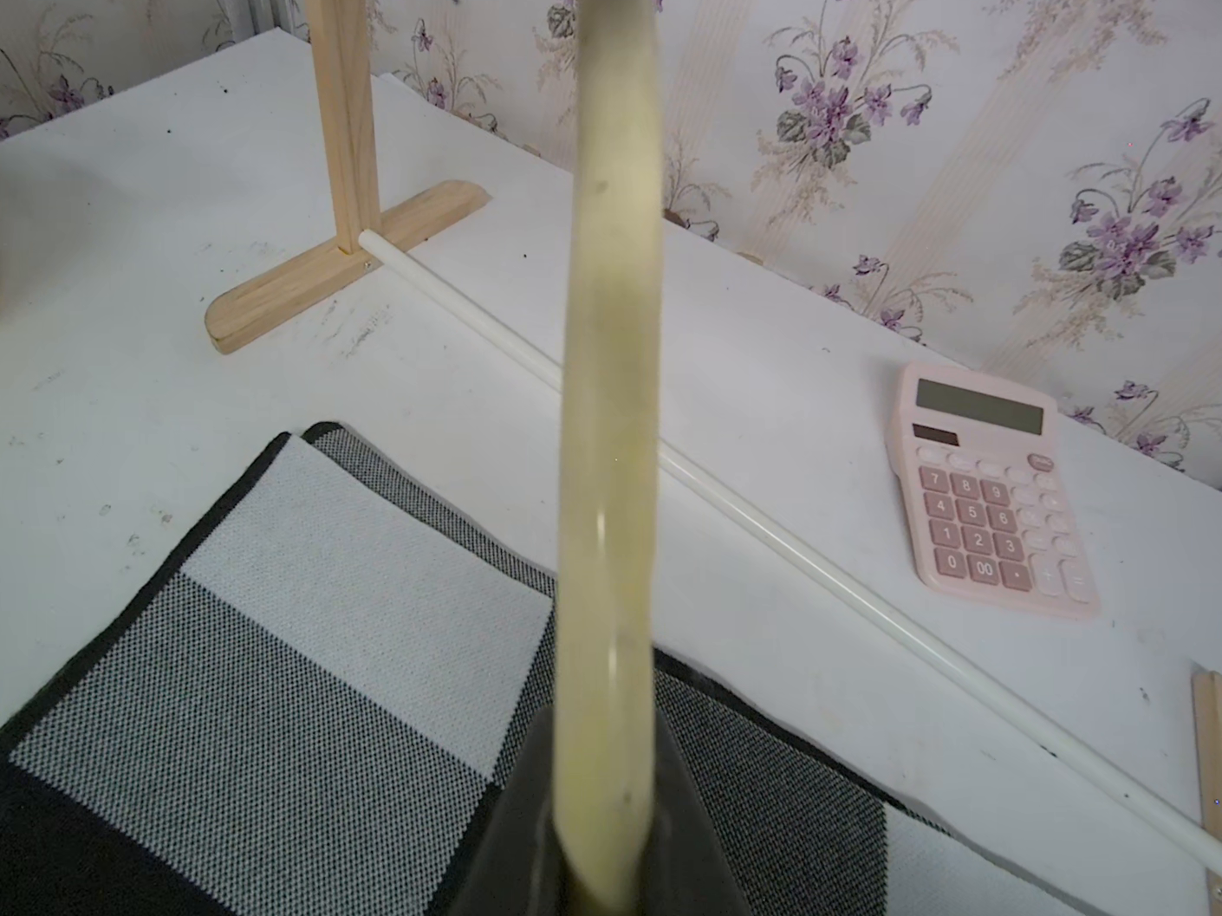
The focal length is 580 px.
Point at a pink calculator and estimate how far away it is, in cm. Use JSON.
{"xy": [972, 437], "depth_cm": 39.9}
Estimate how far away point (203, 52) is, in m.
0.569
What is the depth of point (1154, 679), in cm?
34.7
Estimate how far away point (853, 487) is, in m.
0.387
